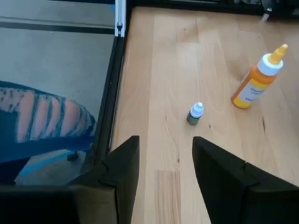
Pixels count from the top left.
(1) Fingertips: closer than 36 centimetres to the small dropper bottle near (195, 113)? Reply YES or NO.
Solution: YES
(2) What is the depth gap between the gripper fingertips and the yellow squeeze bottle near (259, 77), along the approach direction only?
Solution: Roughly 18 centimetres
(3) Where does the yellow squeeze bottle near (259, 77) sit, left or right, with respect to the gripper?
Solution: Right
